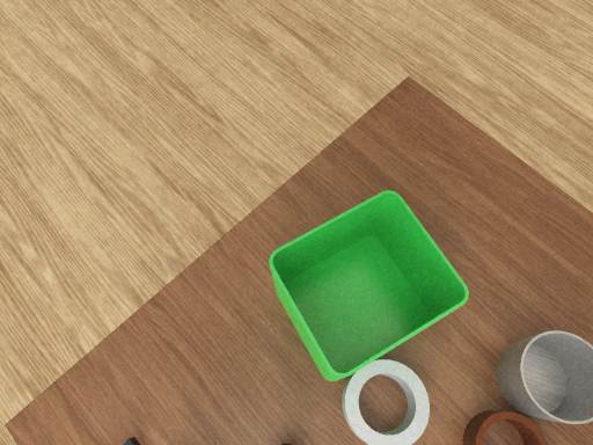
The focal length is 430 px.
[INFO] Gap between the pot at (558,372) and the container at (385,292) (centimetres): 10.5
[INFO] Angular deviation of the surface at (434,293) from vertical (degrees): 0
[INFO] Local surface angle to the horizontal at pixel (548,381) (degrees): 0
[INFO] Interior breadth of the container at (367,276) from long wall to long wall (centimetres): 16.2
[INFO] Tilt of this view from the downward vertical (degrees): 22
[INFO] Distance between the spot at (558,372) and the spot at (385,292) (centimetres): 27.1
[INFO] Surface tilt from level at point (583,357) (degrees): 88
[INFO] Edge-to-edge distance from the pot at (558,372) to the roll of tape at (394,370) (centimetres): 11.3
